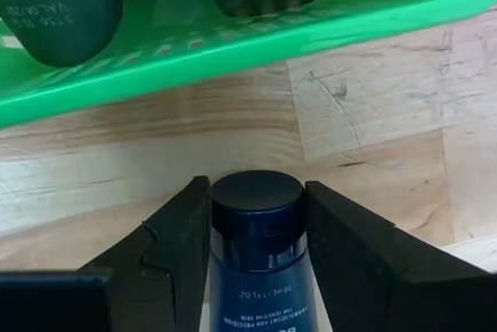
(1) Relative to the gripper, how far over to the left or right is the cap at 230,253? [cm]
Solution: left by 0.8 centimeters
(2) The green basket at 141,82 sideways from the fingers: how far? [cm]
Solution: left by 2.3 centimeters
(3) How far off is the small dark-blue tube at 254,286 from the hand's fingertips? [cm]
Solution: 2.6 centimeters
